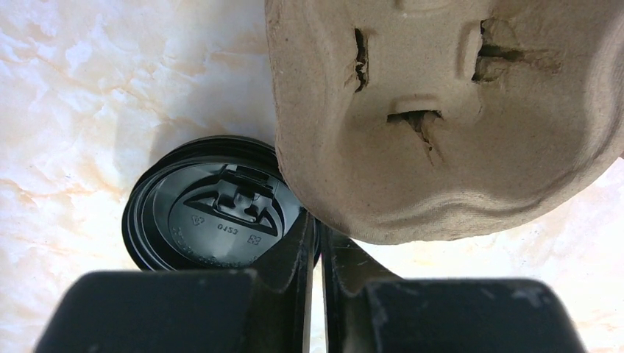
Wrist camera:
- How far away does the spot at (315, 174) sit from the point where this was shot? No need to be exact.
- 0.09 m.
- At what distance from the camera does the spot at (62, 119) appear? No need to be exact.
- 0.16 m.
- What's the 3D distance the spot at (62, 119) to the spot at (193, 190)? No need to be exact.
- 0.07 m.
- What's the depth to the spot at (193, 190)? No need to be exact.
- 0.16 m.
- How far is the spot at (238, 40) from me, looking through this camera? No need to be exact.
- 0.15 m.
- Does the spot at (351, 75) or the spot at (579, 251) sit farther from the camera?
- The spot at (579, 251).
